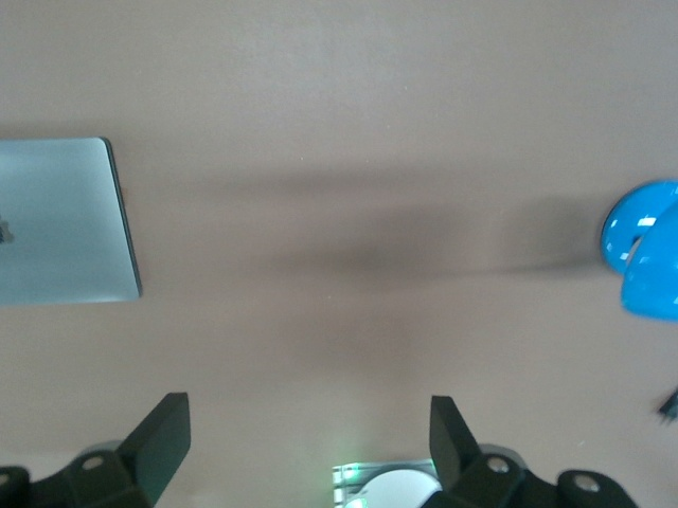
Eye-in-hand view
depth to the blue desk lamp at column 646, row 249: 13 inches
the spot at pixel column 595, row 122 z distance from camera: 20 inches
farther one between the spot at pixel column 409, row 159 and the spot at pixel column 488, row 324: The spot at pixel column 488, row 324
